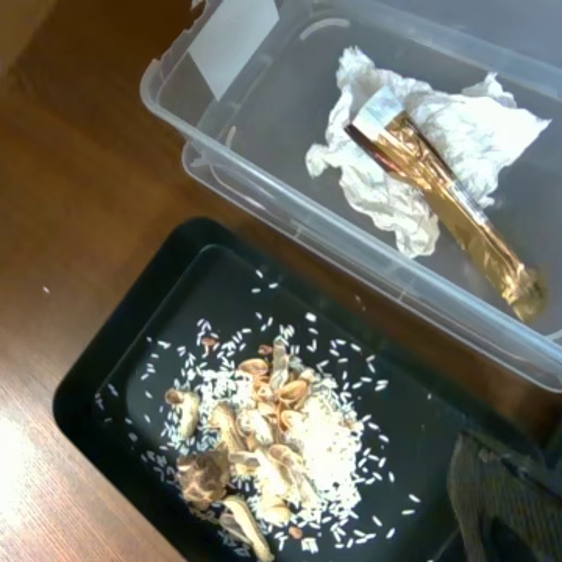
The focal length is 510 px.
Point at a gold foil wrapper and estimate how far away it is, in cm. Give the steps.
Pixel: (383, 130)
Opposite edges: (362, 106), (546, 304)
Span in pixels = √((546 − 362)² + (304 − 106)²) = 270 px
Physical span ≈ 16.8 cm
Distance from the camera = focal length × physical span ÷ span in pixels = 510 × 16.8 ÷ 270 = 31.7 cm
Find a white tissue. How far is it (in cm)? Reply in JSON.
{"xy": [480, 131], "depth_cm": 32.1}
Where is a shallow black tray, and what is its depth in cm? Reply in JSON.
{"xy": [199, 280], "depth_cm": 39.8}
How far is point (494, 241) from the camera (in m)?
0.296
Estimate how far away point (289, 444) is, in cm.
34.4
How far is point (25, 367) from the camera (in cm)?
43.4
